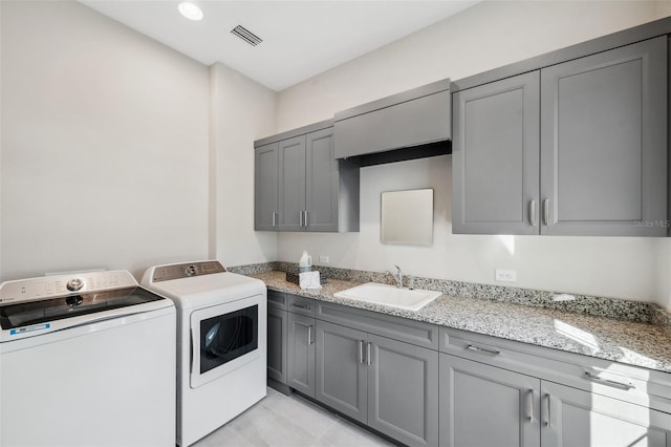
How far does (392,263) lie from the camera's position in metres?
2.45

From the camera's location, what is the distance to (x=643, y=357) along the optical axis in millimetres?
1119

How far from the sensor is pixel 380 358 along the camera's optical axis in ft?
6.00

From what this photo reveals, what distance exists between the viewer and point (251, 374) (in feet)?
7.18

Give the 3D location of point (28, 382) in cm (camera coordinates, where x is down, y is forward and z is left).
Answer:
(73, 126, 141)

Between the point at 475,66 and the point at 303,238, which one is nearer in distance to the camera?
the point at 475,66

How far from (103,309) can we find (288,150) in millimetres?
1907

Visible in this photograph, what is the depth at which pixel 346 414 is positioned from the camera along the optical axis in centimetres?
200

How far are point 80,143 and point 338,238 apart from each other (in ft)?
7.22

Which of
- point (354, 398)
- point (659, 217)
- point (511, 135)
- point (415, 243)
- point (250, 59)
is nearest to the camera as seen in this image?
point (659, 217)

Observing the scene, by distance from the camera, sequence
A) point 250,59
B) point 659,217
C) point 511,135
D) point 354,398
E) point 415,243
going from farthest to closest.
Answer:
1. point 250,59
2. point 415,243
3. point 354,398
4. point 511,135
5. point 659,217

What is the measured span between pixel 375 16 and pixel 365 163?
1134 mm

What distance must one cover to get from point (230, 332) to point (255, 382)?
0.50 metres

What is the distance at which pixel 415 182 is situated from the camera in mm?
2303

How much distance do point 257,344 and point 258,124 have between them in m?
2.32

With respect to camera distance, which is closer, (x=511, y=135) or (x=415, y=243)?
(x=511, y=135)

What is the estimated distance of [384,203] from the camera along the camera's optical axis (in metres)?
2.46

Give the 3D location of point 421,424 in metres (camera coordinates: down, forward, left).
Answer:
(1.21, 1.66, -0.52)

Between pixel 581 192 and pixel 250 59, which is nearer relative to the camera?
pixel 581 192

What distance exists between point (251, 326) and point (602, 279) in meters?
2.38

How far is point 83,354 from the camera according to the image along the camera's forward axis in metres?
1.41

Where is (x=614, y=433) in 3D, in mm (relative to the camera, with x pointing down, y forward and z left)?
(893, 1170, -1186)

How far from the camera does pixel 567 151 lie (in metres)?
1.47
